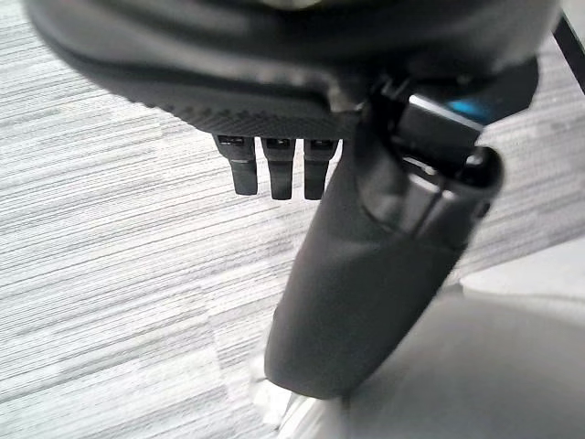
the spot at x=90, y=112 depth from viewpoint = 24.0 inches
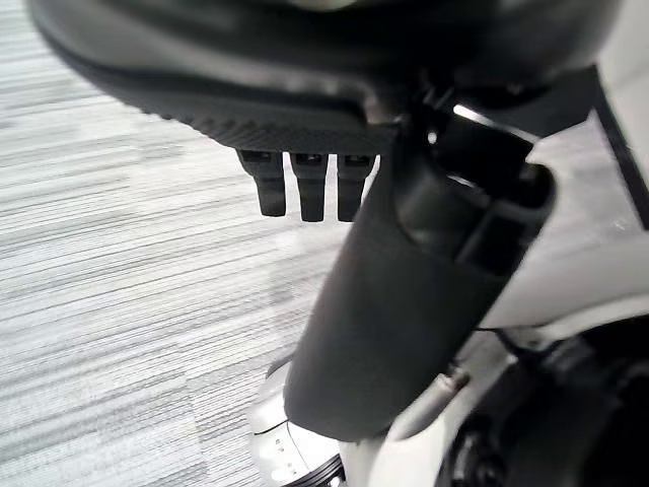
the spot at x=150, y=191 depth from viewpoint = 24.7 inches
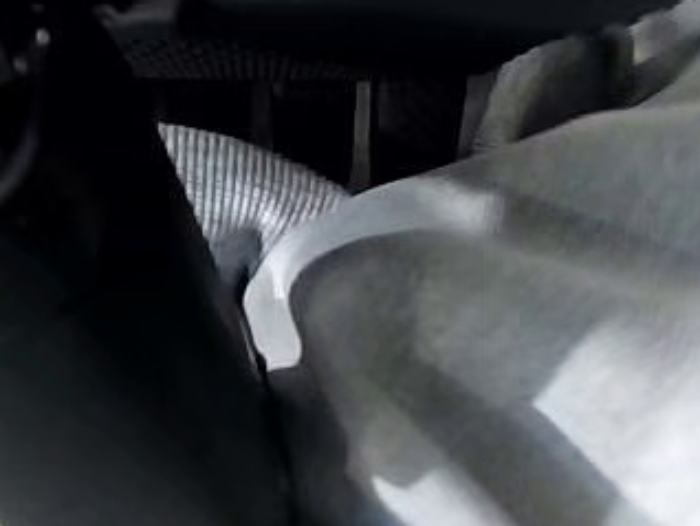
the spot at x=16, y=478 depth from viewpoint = 2.7 inches
